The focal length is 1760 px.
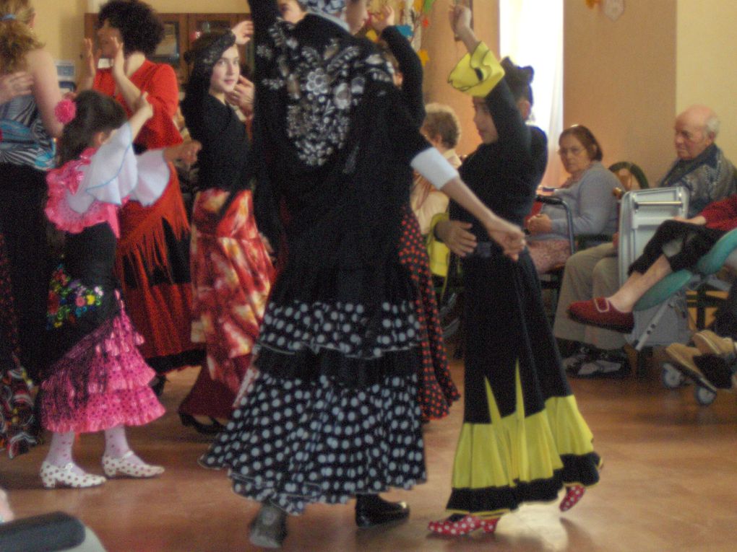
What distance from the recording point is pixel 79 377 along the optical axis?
5.38m

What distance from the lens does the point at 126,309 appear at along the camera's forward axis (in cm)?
614

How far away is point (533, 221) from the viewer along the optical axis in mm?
9216

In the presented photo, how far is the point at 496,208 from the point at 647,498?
110 centimetres

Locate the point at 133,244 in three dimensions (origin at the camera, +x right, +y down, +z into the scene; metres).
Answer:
(-0.91, -0.12, 6.79)

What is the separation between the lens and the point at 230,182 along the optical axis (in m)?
6.08

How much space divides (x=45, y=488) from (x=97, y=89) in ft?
8.24

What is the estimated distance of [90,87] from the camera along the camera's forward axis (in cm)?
727

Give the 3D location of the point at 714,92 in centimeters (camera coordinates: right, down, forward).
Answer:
(181, -96, 917)

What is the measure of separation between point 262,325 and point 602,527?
3.43ft

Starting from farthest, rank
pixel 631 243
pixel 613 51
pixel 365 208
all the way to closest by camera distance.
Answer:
1. pixel 613 51
2. pixel 631 243
3. pixel 365 208

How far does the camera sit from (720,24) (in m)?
9.10

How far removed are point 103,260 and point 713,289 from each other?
3.90 metres

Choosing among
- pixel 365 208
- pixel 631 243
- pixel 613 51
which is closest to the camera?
pixel 365 208

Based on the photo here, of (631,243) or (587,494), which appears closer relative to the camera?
(587,494)

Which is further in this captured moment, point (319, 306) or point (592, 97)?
point (592, 97)

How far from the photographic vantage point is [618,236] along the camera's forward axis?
27.6ft

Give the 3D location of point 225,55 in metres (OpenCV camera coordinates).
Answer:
(-0.49, -0.75, 5.99)

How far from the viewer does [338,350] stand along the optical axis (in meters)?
4.17

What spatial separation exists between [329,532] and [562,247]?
4.75 m

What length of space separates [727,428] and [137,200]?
7.79 feet

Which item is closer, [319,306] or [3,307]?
[319,306]

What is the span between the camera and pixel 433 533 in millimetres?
4518
